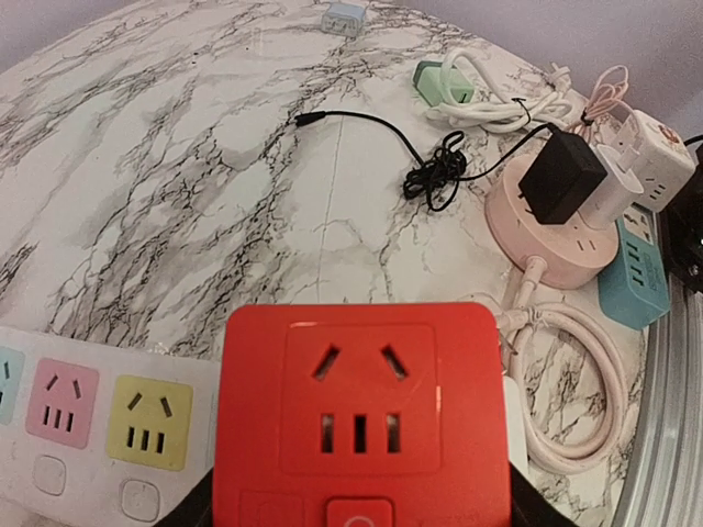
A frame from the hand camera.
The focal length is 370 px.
[request] Where along the depth axis is the point at (516,32), counting from the camera? Reply in plain English.
[reply] Measured from the camera, the point at (516,32) is 43.3 cm away.
[request] Of the two, the point at (124,227) and the point at (173,88), which one is farther back? Reply in plain English.
[reply] Of the point at (124,227) and the point at (173,88), the one farther from the camera is the point at (173,88).
[request] Work out how far the point at (64,323) is from the camera's viewpoint. Reply in plain English.
[reply] Measured from the camera, the point at (64,323) is 15.1 cm away.
[request] How far does the camera sit from the point at (473,278)? Reply in plain English.
[reply] Relative to the camera, the point at (473,278) sits at a depth of 20.9 cm.
[request] Estimate the true distance between the point at (64,323) and the point at (337,253). Reply in plain English.
[reply] A straight line from the point at (64,323) to the point at (337,253) would be 15.5 cm long.
[request] Find the depth of the point at (337,253). Reply in plain English.
[reply] The camera is separated from the point at (337,253) by 20.1 cm.
[request] Less than 10 cm between the lens and the point at (618,390)? Return a boolean.
[reply] False
